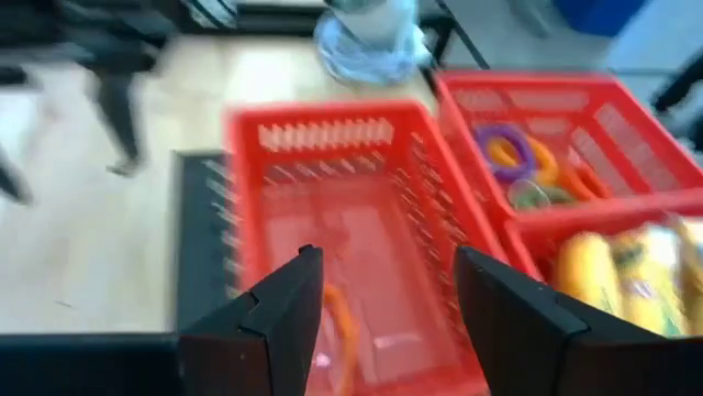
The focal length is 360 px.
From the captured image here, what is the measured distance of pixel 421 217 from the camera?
21.5 cm

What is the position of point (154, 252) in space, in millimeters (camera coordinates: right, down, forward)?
(-185, 49, 329)

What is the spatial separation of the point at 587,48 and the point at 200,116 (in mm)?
2936

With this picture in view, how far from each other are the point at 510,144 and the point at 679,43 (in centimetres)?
367.1

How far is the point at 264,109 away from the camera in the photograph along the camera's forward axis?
0.611 ft

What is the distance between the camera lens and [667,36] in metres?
2.783

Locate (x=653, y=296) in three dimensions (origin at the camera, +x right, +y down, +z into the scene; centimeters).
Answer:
(14.7, 4.7, 17.2)

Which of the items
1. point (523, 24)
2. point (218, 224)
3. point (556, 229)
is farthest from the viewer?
point (523, 24)

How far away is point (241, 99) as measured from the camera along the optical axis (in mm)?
458

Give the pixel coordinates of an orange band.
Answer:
(341, 319)

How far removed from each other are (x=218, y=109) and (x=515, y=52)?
94.90 inches

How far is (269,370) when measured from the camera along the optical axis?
6.0cm

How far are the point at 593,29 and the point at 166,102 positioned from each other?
3.141 metres

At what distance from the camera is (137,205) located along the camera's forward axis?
0.352m

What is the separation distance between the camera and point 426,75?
550mm

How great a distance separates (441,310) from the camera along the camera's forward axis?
7.72 inches

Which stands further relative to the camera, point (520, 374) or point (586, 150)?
point (586, 150)

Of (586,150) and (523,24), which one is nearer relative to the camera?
(586,150)
